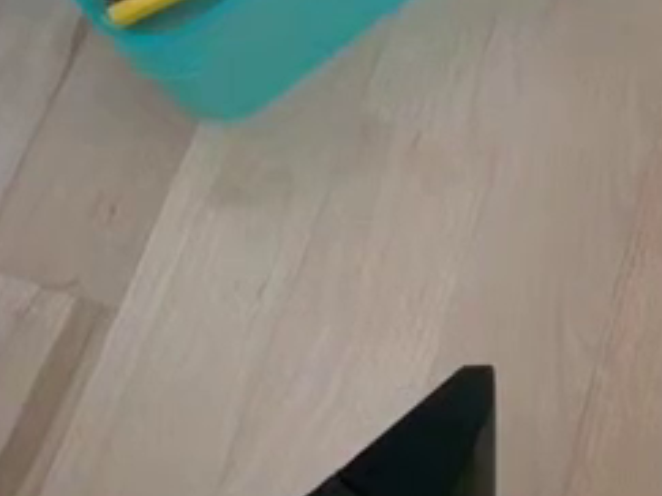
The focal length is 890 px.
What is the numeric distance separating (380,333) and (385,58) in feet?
0.303

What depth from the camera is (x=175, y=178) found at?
0.957ft

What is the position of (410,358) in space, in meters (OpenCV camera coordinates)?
(0.024, 0.033, 0.265)

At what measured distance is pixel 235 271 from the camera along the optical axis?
280mm

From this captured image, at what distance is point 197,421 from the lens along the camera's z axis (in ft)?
0.880

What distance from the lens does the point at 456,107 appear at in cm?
28.6

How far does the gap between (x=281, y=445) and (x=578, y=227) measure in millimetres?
111

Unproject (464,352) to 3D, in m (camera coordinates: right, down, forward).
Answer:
(0.041, 0.032, 0.263)

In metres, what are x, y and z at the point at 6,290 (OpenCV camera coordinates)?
(-0.096, 0.013, 0.288)

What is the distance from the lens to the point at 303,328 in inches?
10.70

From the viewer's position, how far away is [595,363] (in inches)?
10.09

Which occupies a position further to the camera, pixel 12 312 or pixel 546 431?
pixel 12 312

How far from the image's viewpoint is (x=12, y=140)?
0.994ft

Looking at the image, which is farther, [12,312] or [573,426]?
[12,312]

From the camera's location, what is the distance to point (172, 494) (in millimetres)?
263

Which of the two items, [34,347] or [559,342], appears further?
[34,347]

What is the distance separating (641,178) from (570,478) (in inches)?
3.81

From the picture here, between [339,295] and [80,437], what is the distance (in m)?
0.084

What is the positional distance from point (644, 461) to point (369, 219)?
11.1 centimetres

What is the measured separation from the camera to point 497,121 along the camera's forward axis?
11.14 inches

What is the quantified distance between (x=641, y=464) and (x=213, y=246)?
0.145 meters
